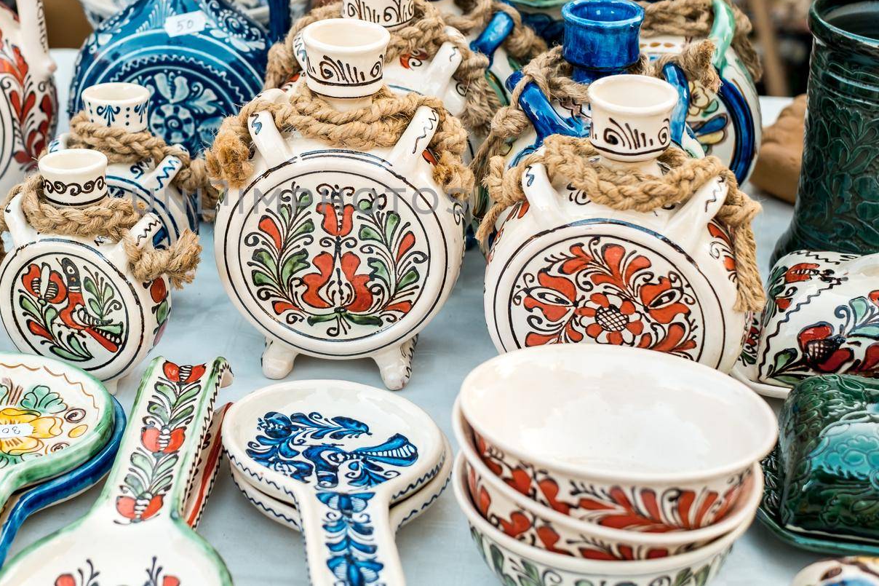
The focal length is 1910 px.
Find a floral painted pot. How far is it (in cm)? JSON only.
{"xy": [339, 224], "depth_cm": 94.2}
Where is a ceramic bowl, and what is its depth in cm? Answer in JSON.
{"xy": [620, 432], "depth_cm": 86.2}
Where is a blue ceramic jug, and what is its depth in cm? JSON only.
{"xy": [189, 30], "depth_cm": 105.3}
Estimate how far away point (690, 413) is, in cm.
85.1
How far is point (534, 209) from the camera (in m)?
0.91
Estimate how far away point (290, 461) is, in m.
0.89
